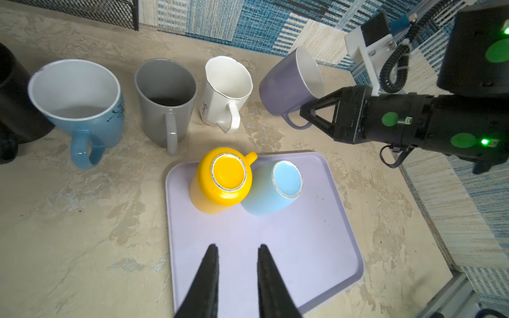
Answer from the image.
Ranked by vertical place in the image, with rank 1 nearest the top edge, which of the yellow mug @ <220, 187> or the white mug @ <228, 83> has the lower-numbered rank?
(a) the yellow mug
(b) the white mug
(b) the white mug
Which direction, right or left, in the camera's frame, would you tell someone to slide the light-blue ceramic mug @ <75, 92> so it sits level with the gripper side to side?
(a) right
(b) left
(a) right
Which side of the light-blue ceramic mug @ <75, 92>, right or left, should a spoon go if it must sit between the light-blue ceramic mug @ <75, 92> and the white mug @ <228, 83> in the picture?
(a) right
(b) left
(a) right
